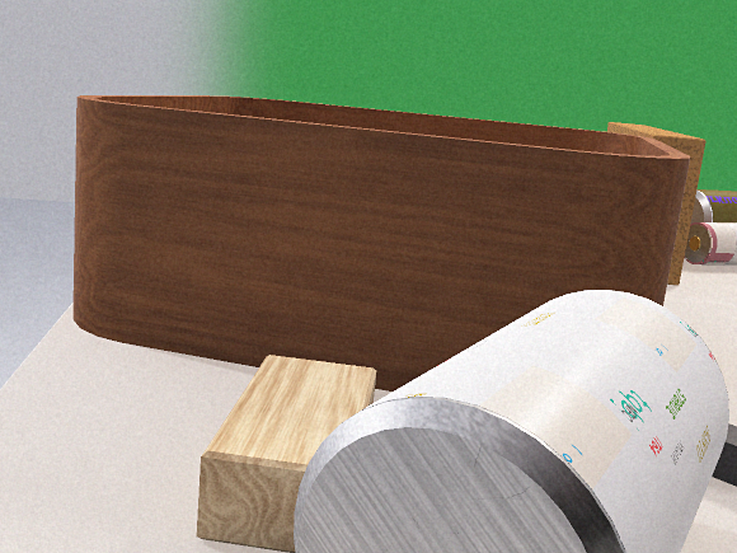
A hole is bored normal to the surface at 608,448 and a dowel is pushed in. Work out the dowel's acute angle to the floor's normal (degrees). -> Roughly 37 degrees
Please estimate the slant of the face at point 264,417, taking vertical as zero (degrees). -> Roughly 90 degrees
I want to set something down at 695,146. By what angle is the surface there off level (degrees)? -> Roughly 89 degrees
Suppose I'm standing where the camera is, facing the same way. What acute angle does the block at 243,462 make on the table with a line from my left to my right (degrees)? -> Roughly 85 degrees
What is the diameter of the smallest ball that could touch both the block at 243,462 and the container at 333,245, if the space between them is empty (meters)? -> Roughly 0.044 m
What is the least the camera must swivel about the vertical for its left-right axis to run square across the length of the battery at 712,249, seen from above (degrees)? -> Roughly 67 degrees
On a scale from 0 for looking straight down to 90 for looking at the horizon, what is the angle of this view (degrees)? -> Roughly 77 degrees
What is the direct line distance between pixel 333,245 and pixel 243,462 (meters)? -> Roughly 0.131 m
